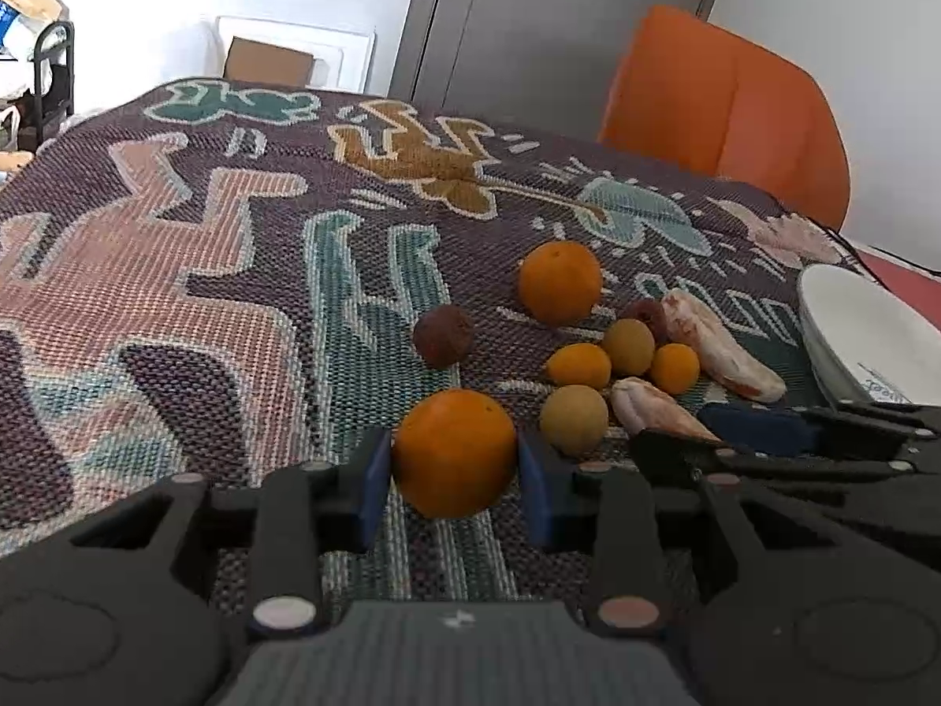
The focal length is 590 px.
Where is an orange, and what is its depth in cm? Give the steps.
Location: (457, 442)
Edge pixels: (454, 388), (454, 518)
Apparent size = 518 - 388 = 130 px
Physical size ≈ 3.2 cm
Distance = focal length * physical size / apparent size = 590 * 3.2 / 130 = 14.5 cm
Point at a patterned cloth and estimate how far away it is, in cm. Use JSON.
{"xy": [203, 282], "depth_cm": 23.7}
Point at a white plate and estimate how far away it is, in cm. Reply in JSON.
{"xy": [873, 335], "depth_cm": 36.0}
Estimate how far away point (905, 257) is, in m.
0.889
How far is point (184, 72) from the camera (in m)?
1.317
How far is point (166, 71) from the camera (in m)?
1.303
